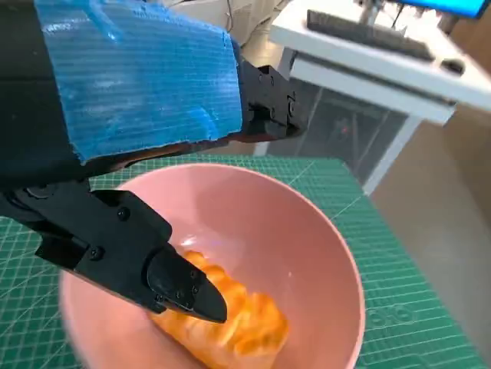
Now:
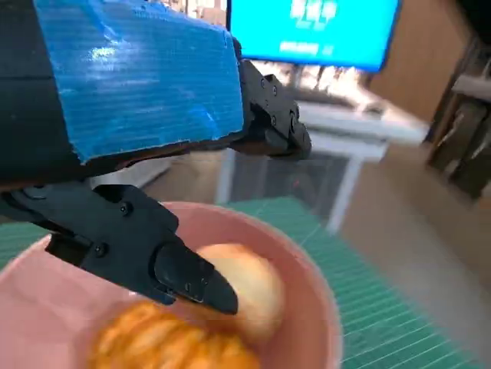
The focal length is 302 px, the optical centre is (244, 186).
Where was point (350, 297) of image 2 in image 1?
[378, 274]
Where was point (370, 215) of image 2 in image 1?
[413, 176]
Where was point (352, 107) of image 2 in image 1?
[427, 58]
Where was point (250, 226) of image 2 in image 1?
[299, 201]
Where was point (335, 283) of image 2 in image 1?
[366, 258]
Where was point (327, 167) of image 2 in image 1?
[380, 120]
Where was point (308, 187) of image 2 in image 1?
[354, 138]
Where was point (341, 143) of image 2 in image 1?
[403, 99]
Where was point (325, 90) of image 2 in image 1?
[403, 32]
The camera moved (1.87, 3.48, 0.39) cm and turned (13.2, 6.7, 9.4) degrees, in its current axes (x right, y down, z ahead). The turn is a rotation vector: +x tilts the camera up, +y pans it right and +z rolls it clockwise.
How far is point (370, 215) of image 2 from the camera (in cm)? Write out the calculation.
In image 1: (413, 176)
Lens distortion: small
Without the rotation = (413, 176) rotated by (-13.2, -6.7, -9.4) degrees = (372, 221)
Shift in y = 221 − 215 = 6 px, too small to triangulate
Depth by eye ≈ 178.1 cm
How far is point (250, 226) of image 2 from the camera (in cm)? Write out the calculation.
In image 1: (299, 201)
Lens distortion: small
Without the rotation = (299, 201) rotated by (-13.2, -6.7, -9.4) degrees = (272, 265)
Shift in y = 265 − 226 = 39 px
Pixels from centre = 265 − 186 = 79 px
Depth = (focal length × move down − pixels from centre × move ahead) / shift = (302 × 3.48 − 79 × 0.39) / 39 = (1050.96 − 30.81) / 39 = 1020.15 / 39 = 26.2 cm
